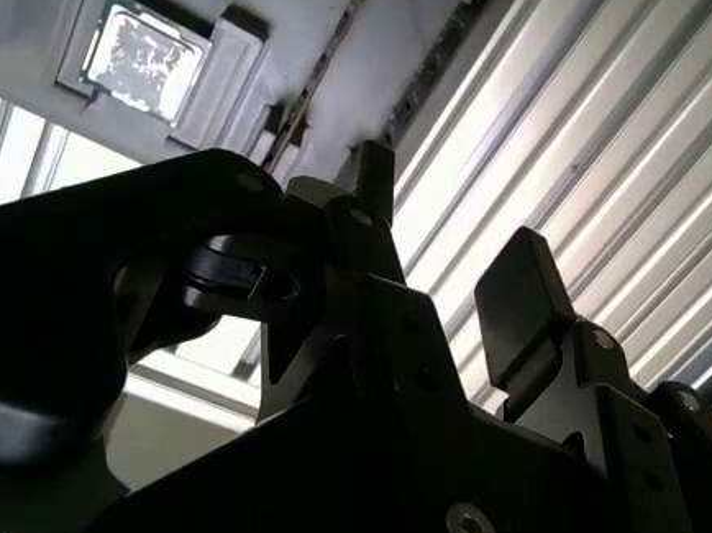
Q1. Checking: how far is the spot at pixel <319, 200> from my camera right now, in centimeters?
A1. About 12.1 cm

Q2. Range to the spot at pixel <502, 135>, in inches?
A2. About 10.5 in

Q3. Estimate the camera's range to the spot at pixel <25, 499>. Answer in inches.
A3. About 2.6 in

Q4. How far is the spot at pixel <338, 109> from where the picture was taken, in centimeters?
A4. About 25.6 cm

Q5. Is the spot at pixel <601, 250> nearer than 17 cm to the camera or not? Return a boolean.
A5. False

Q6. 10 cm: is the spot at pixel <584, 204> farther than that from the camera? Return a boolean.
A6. True

